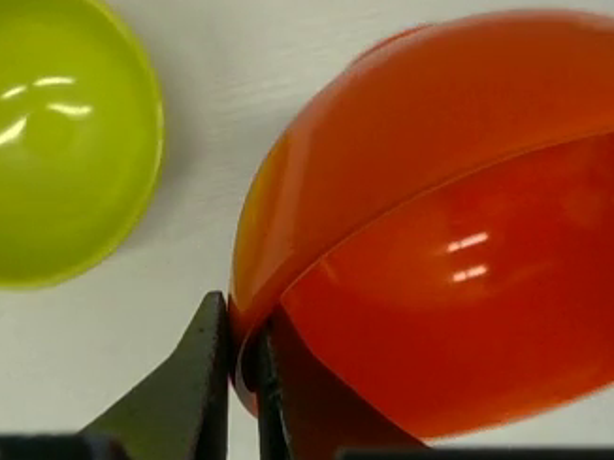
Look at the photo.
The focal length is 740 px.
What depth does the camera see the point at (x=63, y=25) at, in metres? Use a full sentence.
The estimated depth of the point at (x=63, y=25) from the camera is 0.264 metres.
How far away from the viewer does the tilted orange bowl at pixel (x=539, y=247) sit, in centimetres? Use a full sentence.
From where the picture was taken, the tilted orange bowl at pixel (x=539, y=247) is about 18.2 centimetres away.
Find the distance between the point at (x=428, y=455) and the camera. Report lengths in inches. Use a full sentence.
Measured from the camera, the point at (x=428, y=455) is 1.4 inches away.
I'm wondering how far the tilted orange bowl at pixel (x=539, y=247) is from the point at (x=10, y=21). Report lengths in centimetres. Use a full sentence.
As the crow flies, the point at (x=10, y=21) to the tilted orange bowl at pixel (x=539, y=247) is 20.1 centimetres.
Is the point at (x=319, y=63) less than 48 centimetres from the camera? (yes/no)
yes
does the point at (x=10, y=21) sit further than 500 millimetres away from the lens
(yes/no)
no
